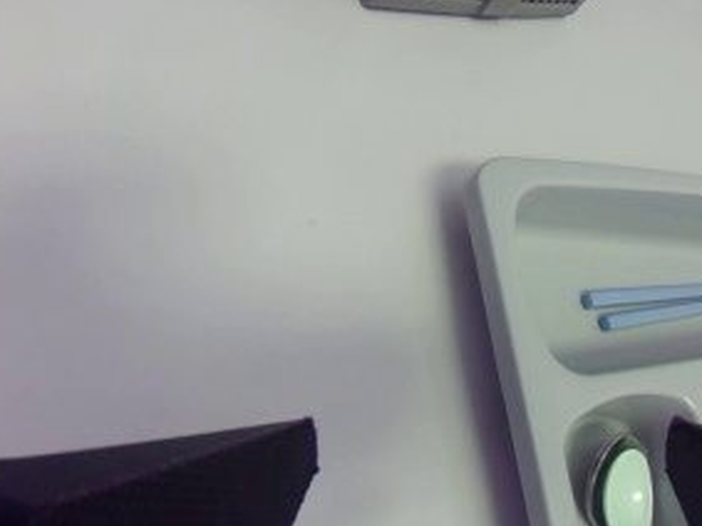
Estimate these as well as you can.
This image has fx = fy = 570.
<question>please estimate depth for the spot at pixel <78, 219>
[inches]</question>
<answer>7.0 in</answer>
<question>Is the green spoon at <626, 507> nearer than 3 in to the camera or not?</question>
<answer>No</answer>
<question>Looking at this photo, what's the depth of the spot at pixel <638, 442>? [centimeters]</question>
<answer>18.0 cm</answer>
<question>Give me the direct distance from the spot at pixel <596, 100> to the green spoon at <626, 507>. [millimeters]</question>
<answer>218 mm</answer>
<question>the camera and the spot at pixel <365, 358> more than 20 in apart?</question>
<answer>No</answer>
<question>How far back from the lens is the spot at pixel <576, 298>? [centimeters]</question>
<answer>21.9 cm</answer>
